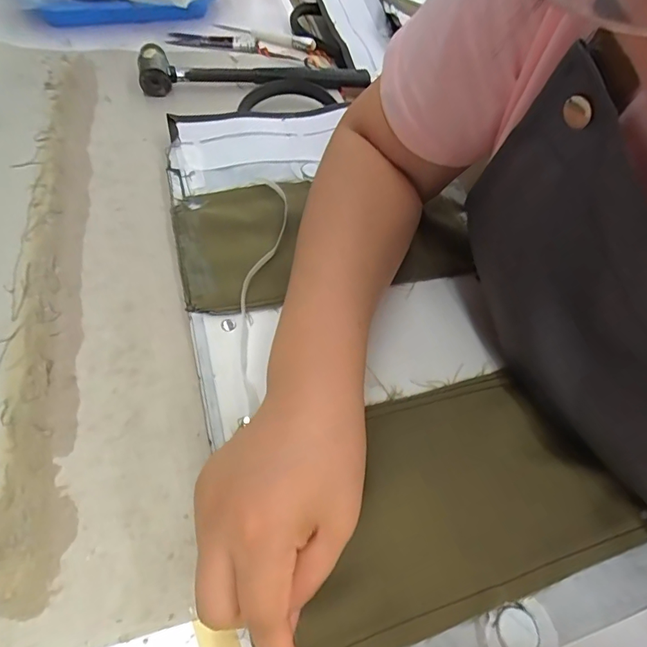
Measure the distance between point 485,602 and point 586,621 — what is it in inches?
2.02

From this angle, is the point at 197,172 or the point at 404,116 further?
the point at 197,172

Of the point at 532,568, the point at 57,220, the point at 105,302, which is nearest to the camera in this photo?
the point at 532,568

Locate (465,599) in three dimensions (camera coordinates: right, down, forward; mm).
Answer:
(73, 141, 229)

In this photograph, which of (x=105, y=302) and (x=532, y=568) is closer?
(x=532, y=568)

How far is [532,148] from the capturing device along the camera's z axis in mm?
227

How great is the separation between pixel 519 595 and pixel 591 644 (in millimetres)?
37

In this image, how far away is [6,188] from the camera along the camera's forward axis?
1.176ft

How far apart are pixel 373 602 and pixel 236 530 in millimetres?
97

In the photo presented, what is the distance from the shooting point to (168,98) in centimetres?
45.4

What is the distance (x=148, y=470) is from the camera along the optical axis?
0.254 meters

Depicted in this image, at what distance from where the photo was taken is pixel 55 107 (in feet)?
1.412

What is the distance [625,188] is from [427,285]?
0.175m

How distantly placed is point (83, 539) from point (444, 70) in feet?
1.053

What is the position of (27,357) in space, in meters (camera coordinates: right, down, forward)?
(-0.187, 0.021, 0.283)

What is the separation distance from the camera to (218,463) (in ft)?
0.700

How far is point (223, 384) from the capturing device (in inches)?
11.26

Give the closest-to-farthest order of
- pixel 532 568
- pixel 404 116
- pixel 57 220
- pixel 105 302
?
pixel 532 568 < pixel 404 116 < pixel 105 302 < pixel 57 220

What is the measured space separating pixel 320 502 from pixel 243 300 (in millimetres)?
169

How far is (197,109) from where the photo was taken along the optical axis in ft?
1.522

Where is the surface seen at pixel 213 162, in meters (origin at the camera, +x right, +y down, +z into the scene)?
(-0.096, -0.141, 0.390)

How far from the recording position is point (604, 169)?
19.0 cm

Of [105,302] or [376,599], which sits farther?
[105,302]
